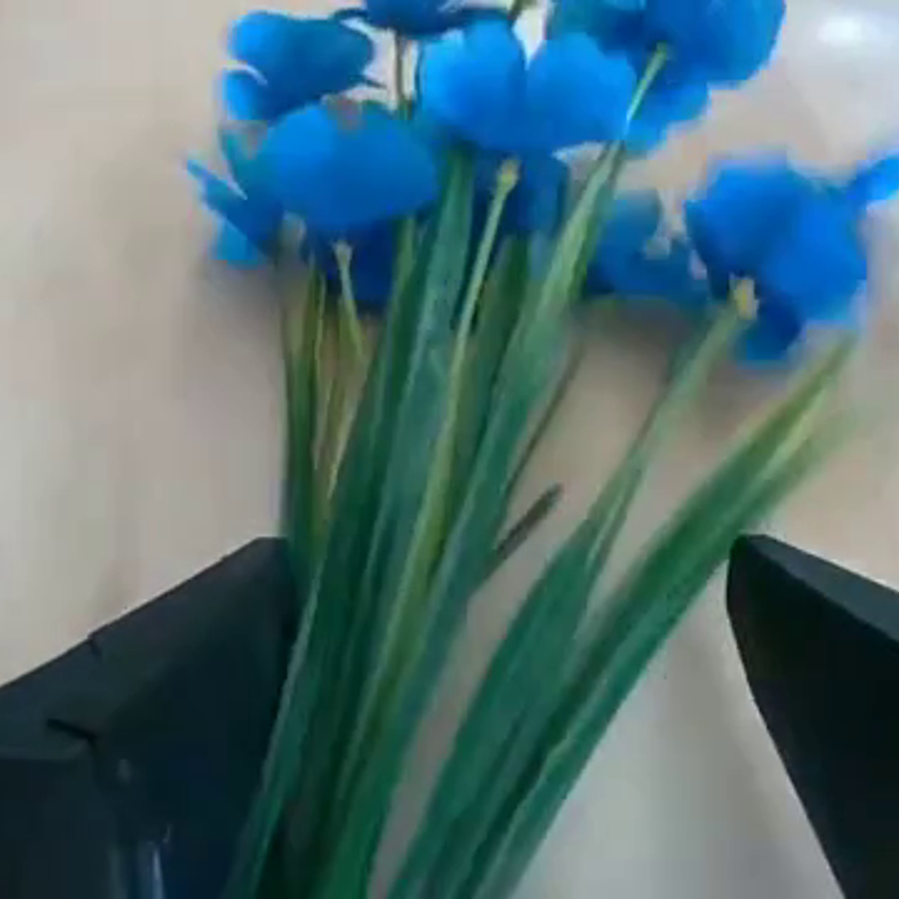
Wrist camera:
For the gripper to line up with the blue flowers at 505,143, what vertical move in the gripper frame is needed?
5.5 cm up
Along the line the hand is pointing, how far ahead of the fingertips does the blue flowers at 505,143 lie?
Around 4.5 cm
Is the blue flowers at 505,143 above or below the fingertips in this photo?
Above
